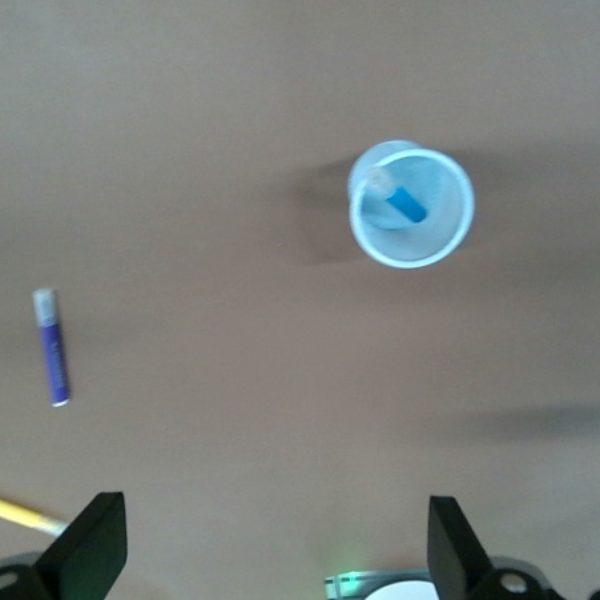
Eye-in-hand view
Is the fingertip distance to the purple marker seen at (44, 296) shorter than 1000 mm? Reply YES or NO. YES
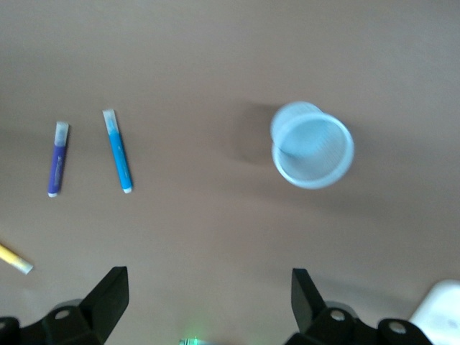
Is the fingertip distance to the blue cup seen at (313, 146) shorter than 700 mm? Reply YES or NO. YES
